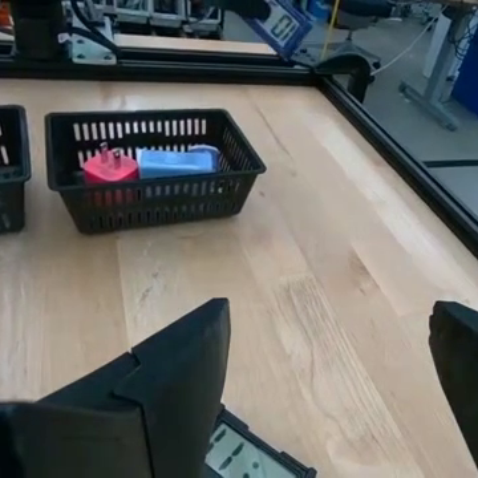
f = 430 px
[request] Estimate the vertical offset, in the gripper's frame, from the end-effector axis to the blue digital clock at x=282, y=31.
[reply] Up 9.5 cm.
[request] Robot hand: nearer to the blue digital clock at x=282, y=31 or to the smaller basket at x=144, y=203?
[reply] The smaller basket.
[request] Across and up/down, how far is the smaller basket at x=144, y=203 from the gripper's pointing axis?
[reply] Left 11.6 cm; down 2.9 cm.
